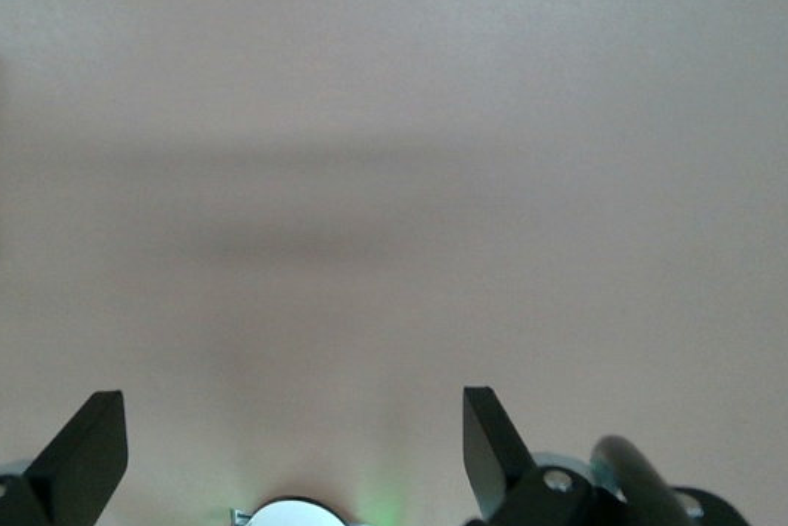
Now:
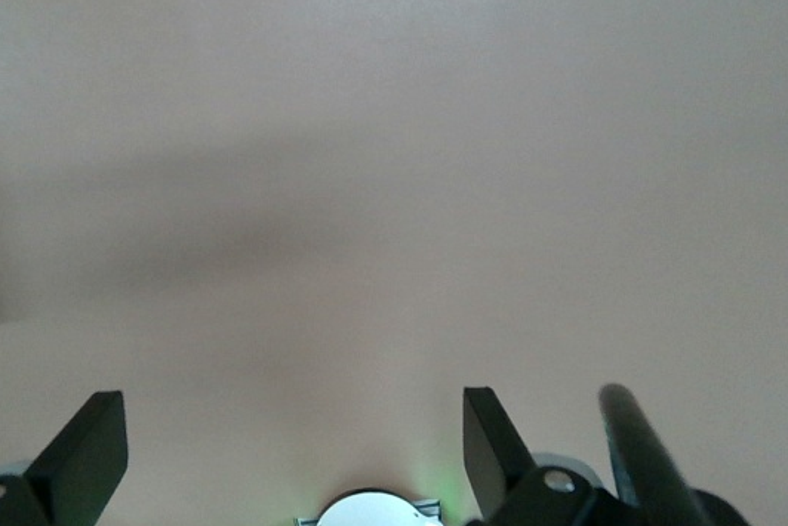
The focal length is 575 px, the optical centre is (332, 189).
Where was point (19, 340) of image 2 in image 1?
[10, 278]
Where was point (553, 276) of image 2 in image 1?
[528, 325]
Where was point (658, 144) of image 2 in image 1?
[664, 208]
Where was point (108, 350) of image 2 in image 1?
[86, 305]
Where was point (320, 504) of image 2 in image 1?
[257, 502]
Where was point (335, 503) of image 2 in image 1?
[270, 504]
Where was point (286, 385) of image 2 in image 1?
[243, 376]
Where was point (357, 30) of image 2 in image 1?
[362, 39]
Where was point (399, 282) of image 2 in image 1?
[367, 298]
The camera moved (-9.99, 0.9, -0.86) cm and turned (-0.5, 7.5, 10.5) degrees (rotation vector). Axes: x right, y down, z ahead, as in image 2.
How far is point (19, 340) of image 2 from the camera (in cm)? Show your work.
Match in image 1: (10, 278)
Lens distortion: small
With the camera's turn undone = (10, 278) rotated by (0.5, -7.5, -10.5) degrees = (-72, 350)
Disparity in x = -72 − 19 = -91 px
Pixels from centre = -72 − 332 = -404 px
Depth = (focal length × move right − pixels from centre × move ahead) / disparity = (575 × (-9.99) − (-404) × (-0.86)) / (-91) = (-5744.25 − 347.44) / (-91) = -6091.69 / (-91) = 66.9 cm
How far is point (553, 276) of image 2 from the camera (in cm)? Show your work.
Match in image 1: (528, 325)
Lens distortion: small
With the camera's turn undone = (528, 325) rotated by (0.5, -7.5, -10.5) degrees = (467, 285)
Disparity in x = 467 − 553 = -86 px
Pixels from centre = 467 − 332 = 135 px
Depth = (focal length × move right − pixels from centre × move ahead) / disparity = (575 × (-9.99) − 135 × (-0.86)) / (-86) = (-5744.25 − (-116.1)) / (-86) = -5628.15 / (-86) = 65.4 cm
